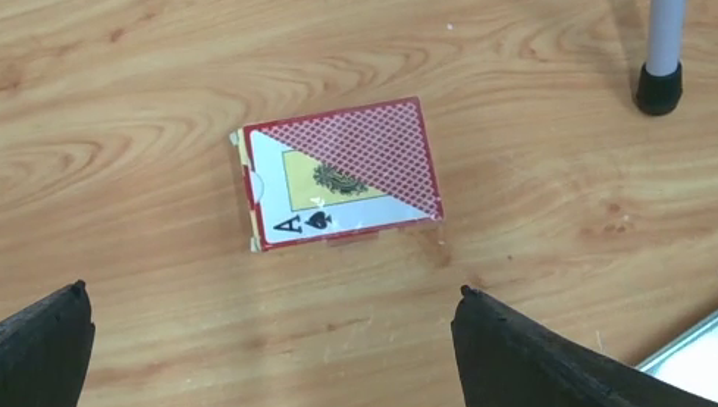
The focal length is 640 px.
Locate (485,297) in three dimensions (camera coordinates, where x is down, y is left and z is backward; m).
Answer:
(0.020, -0.026, -0.138)

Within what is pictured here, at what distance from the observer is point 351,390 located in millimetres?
310

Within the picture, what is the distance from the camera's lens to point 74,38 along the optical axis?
1.150 ft

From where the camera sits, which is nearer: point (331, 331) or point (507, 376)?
point (507, 376)

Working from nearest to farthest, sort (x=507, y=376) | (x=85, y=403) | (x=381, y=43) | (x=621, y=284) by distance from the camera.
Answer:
1. (x=507, y=376)
2. (x=85, y=403)
3. (x=621, y=284)
4. (x=381, y=43)

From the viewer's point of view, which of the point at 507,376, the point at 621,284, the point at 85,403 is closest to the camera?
the point at 507,376

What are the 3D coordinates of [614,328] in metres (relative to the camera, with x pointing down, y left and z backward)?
(0.061, -0.122, -0.321)

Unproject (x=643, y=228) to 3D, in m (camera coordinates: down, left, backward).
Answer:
(0.013, -0.139, -0.333)

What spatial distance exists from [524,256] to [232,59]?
0.613 feet

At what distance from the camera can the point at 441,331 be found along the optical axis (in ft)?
1.045

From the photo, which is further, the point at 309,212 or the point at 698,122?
the point at 698,122

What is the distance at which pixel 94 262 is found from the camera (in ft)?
1.053

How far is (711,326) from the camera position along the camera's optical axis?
1.049ft

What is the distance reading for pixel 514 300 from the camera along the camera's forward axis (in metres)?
0.323

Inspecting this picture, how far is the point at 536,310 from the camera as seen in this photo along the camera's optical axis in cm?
32.2

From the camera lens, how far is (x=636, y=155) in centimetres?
34.3

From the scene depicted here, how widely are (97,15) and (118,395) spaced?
21.4 cm

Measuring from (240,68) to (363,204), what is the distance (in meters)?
0.108

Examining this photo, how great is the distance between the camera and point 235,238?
0.326 metres

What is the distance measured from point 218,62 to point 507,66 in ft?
0.513

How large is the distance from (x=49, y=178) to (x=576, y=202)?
0.278 m

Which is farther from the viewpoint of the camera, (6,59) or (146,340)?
(6,59)

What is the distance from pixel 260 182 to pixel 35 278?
0.435ft
